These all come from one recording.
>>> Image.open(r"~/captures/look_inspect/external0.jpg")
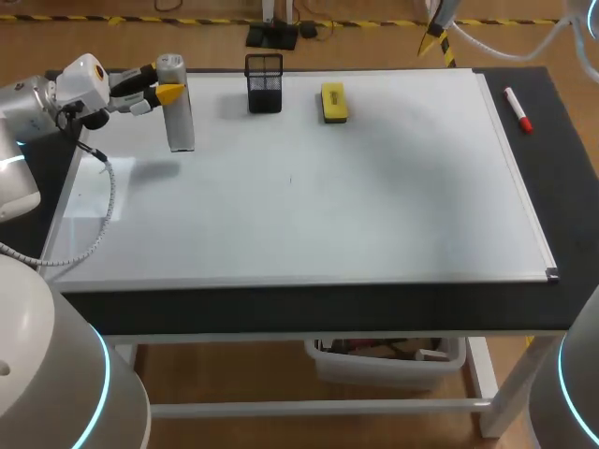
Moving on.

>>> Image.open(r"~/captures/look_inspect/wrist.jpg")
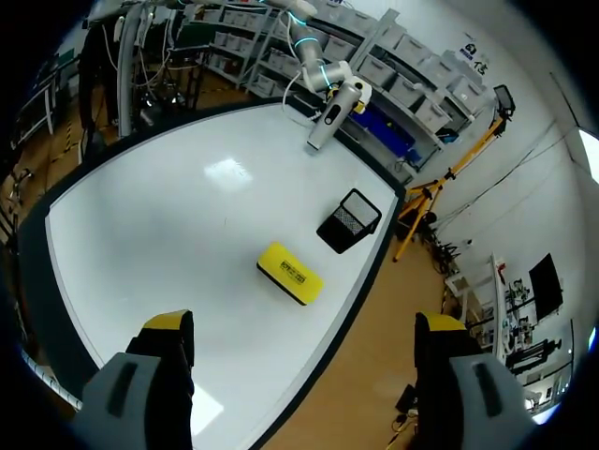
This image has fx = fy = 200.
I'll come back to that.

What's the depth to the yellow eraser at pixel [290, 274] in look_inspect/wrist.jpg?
That's 30.5 cm.
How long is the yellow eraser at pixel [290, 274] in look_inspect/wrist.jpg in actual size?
About 11.1 cm, I think.
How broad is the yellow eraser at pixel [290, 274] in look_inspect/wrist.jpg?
My estimate is 5.2 cm.
